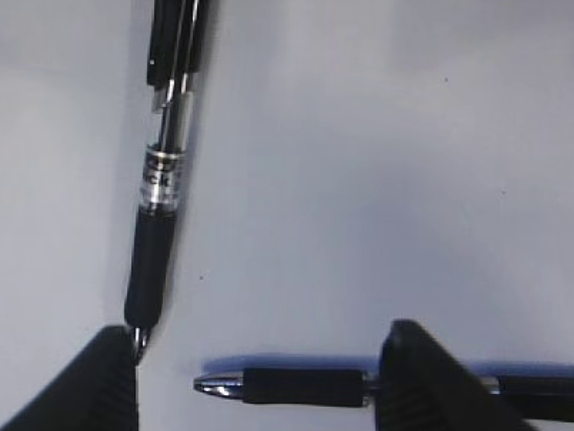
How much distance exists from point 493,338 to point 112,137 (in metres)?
0.135

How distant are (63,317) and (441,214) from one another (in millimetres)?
123

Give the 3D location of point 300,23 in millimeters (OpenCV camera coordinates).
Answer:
(4, -52, 190)

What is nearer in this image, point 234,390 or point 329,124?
point 329,124

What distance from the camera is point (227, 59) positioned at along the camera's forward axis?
0.193 m

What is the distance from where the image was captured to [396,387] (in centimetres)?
10.7

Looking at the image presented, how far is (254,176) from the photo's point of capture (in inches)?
8.13

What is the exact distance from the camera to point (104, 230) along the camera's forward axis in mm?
212

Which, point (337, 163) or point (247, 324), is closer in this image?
point (337, 163)

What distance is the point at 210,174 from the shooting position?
0.206 m

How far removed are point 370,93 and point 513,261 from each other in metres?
0.070

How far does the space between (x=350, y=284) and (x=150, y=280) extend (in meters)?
0.062

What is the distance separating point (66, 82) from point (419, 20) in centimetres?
9.9

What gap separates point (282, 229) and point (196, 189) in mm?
29

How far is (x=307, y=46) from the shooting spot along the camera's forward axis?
0.631 ft

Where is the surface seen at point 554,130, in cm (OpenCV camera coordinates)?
(7.6, -2.4, 20.4)

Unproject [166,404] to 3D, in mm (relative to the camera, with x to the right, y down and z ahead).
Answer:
(-41, 64, 237)

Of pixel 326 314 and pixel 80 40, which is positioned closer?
pixel 80 40

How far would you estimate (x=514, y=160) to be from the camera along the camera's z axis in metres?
0.207

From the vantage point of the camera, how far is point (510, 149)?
0.205 meters

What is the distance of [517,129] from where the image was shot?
20.3cm
